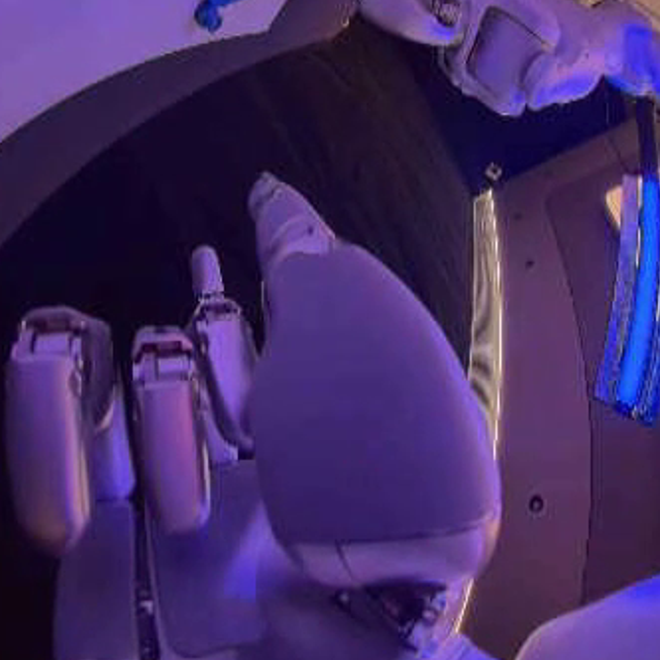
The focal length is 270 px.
Find the depth of the point at (143, 76).
A: 11.1 centimetres
B: 16.0 centimetres
Answer: B
Find the depth of the point at (88, 141).
A: 6.9 centimetres
B: 15.0 centimetres
Answer: B
Find the depth of the point at (290, 8).
A: 13.6 centimetres
B: 6.7 centimetres
C: 3.3 centimetres
D: 27.5 centimetres
Answer: D
